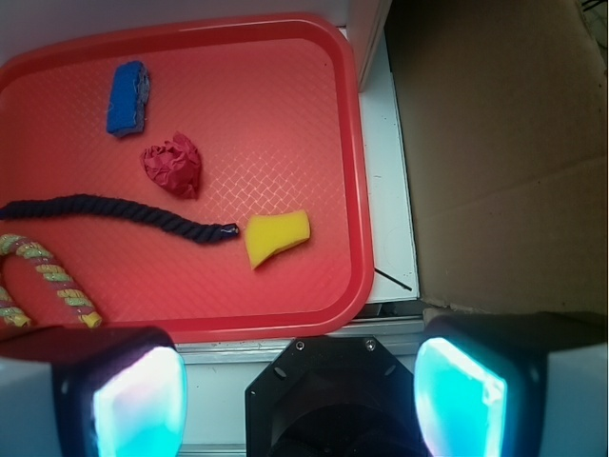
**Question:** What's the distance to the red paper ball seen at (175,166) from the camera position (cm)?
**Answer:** Roughly 26.0 cm.

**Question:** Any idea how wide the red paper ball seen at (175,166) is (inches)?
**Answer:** Roughly 1.9 in.

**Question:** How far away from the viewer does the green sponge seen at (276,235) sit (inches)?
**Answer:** Roughly 10.7 in.

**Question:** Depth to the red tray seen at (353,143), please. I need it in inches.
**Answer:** Roughly 11.3 in.

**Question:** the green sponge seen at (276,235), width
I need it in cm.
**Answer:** Roughly 3.5 cm.

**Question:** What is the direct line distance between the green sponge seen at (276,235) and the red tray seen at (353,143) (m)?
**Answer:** Roughly 0.111 m.

